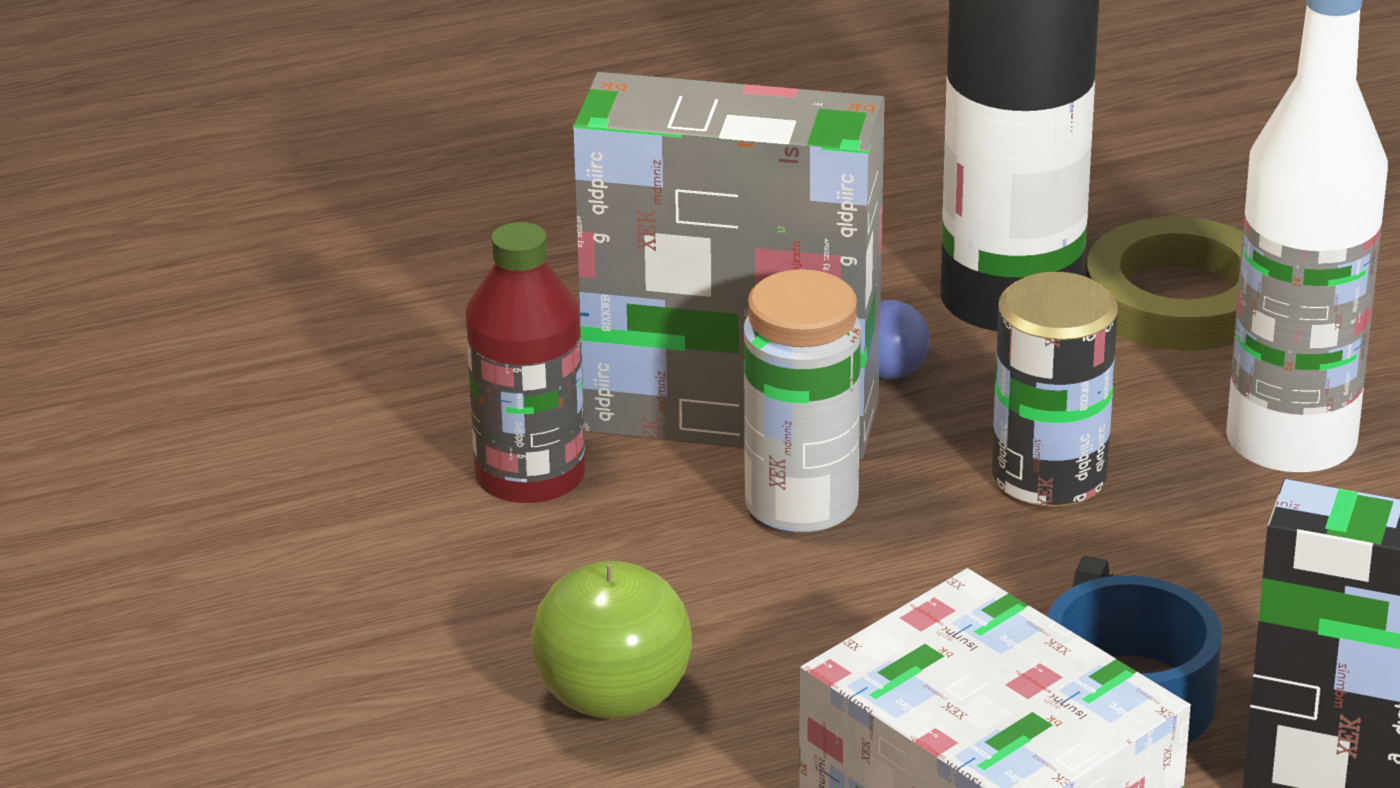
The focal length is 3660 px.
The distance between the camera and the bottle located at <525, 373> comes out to 2.04 m.
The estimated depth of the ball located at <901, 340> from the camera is 2.16 m.
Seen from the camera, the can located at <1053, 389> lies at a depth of 2.03 m.
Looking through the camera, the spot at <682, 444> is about 2.14 m away.
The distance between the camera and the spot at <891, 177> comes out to 2.38 m.
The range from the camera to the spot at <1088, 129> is 2.18 m.
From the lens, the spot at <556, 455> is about 2.08 m away.
